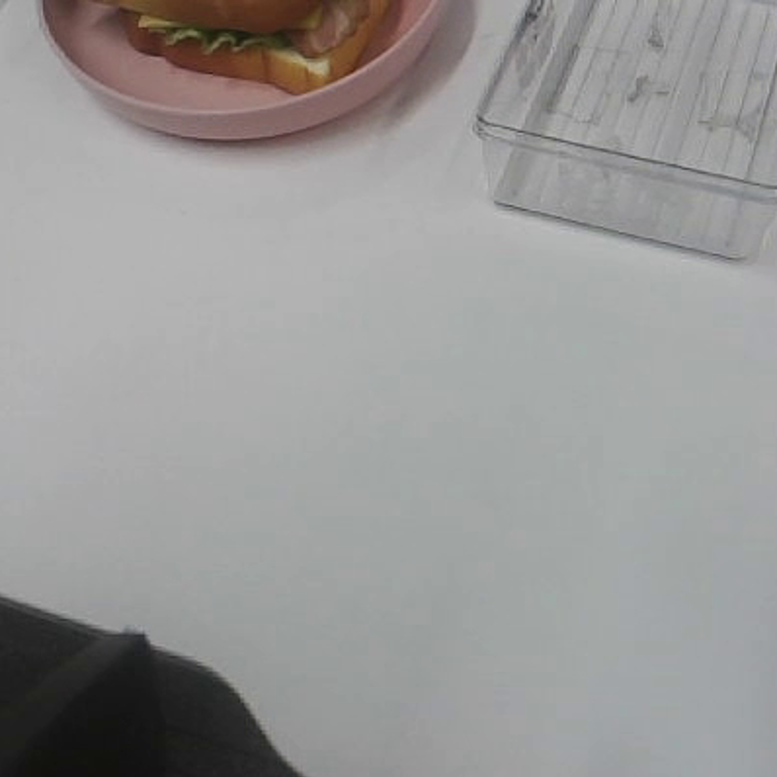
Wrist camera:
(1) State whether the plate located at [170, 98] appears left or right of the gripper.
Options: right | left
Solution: left
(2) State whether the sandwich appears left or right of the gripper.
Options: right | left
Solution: left
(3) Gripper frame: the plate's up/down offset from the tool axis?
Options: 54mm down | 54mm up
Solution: 54mm up
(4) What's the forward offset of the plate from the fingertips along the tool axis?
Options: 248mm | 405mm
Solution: 405mm
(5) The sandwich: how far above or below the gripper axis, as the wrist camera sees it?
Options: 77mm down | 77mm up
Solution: 77mm up
